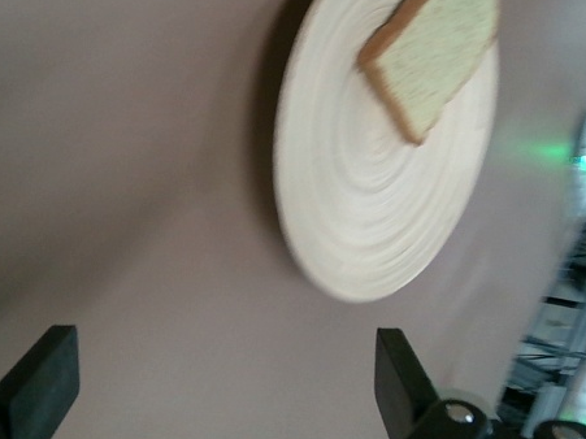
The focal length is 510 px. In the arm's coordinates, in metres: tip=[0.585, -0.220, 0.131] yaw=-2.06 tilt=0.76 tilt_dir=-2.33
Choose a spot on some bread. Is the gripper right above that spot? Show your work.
Bread: pixel (429, 50)
Where the gripper would land: (62, 216)
Gap right in the image ~ 0.300 m
Gap up in the image ~ 0.067 m
Image right, in the arm's axes = (cos(yaw), sin(yaw)) = (cos(-2.06), sin(-2.06)) = (-0.470, -0.883)
Image up, in the arm's axes = (-sin(yaw), cos(yaw)) = (0.883, -0.470)
Move = gap right * image right + gap up * image up = 0.300 * (-0.470, -0.883) + 0.067 * (0.883, -0.470) = (-0.082, -0.296) m
New position = tip + move = (0.585, -0.220) + (-0.082, -0.296) = (0.503, -0.516) m
Length of the move = sqrt((-0.082)**2 + (-0.296)**2) = 0.307 m
Lined up (within 0.02 m)? 0.307 >= 0.02, so no
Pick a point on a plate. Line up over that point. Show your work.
Plate: pixel (370, 203)
Where the gripper would land: (62, 216)
Gap right in the image ~ 0.252 m
Gap up in the image ~ -0.061 m, after correcting for the viewing angle (in raw pixels, the point is above the landing spot)
Image right, in the arm's axes = (cos(yaw), sin(yaw)) = (cos(-2.06), sin(-2.06)) = (-0.470, -0.883)
Image up, in the arm's axes = (-sin(yaw), cos(yaw)) = (0.883, -0.470)
Move = gap right * image right + gap up * image up = 0.252 * (-0.470, -0.883) + (-0.061) * (0.883, -0.470) = (-0.172, -0.194) m
New position = tip + move = (0.585, -0.220) + (-0.172, -0.194) = (0.413, -0.414) m
Length of the move = sqrt((-0.172)**2 + (-0.194)**2) = 0.259 m
Lined up to begin with (within 0.02 m)? 0.259 >= 0.02, so no
